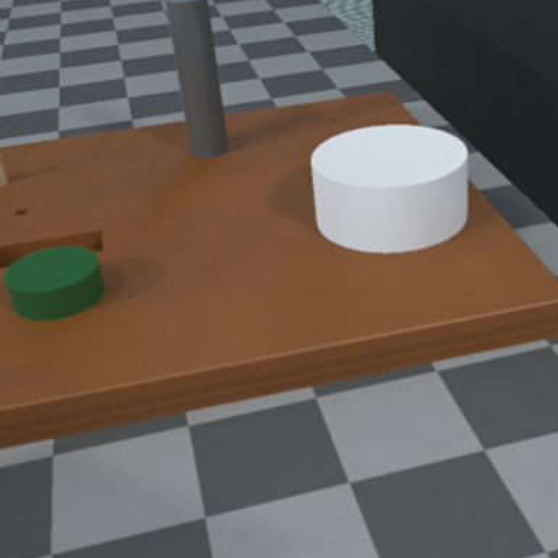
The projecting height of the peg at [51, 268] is 0.9 cm.
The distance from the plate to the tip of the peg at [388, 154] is 2.1 cm.
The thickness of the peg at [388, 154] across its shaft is 4.8 cm.
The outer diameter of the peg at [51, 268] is 2.6 cm.
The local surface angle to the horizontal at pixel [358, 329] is 0°.
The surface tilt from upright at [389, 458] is 90°.
